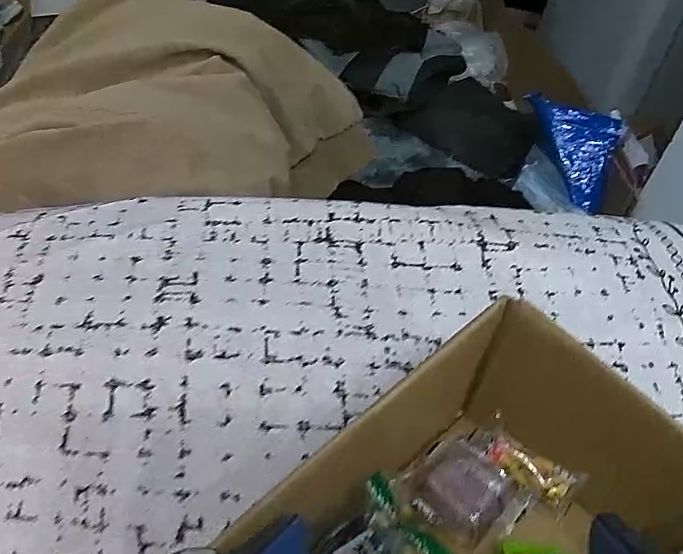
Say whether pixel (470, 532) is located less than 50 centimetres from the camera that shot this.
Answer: yes
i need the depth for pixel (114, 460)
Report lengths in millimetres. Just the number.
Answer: 290
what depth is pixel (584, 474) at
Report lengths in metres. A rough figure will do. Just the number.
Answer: 0.28
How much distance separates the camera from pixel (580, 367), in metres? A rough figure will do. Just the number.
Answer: 0.26
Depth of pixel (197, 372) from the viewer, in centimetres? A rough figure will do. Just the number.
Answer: 33
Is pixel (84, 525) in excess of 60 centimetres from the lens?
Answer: no
